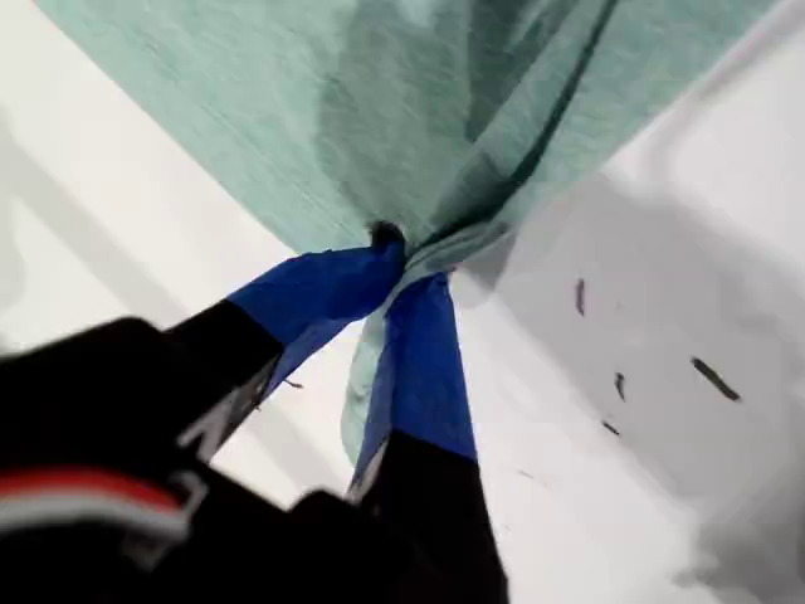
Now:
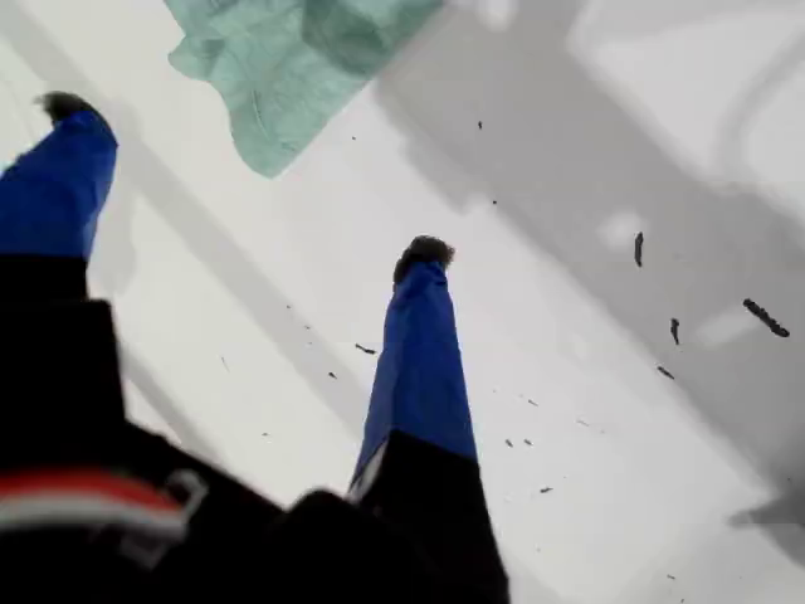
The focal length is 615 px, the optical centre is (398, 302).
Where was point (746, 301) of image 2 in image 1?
[694, 359]
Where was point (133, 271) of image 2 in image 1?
[30, 292]
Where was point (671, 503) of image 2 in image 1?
[613, 554]
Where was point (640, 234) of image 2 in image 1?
[582, 281]
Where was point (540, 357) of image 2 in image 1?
[477, 406]
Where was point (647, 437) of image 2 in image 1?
[589, 489]
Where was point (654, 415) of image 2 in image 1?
[597, 469]
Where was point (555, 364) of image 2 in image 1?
[493, 413]
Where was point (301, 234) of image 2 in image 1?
[212, 264]
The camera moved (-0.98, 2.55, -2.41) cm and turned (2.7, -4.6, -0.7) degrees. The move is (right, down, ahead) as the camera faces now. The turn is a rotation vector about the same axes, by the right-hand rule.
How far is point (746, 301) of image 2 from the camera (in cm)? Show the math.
Same point in image 1: (694, 359)
Lens distortion: small
With the camera's turn undone = (694, 359) rotated by (-2.7, 4.6, 0.7) degrees = (758, 396)
Disparity in y = 396 - 301 = 95 px
Pixels from centre = 396 - 302 = 94 px
Depth = (focal length * move down - pixels from centre * move ahead) / disparity = (615 * 2.55 - 94 * (-2.41)) / 95 = (1568.25 - (-226.54)) / 95 = 1794.79 / 95 = 18.9 cm
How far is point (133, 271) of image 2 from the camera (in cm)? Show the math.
Same point in image 1: (30, 292)
Lens distortion: small
With the camera's turn undone = (30, 292) rotated by (-2.7, 4.6, 0.7) degrees = (94, 317)
Disparity in y = 317 - 271 = 46 px
Pixels from centre = 317 - 302 = 15 px
Depth = (focal length * move down - pixels from centre * move ahead) / disparity = (615 * 2.55 - 15 * (-2.41)) / 46 = (1568.25 - (-36.15)) / 46 = 1604.4 / 46 = 34.9 cm
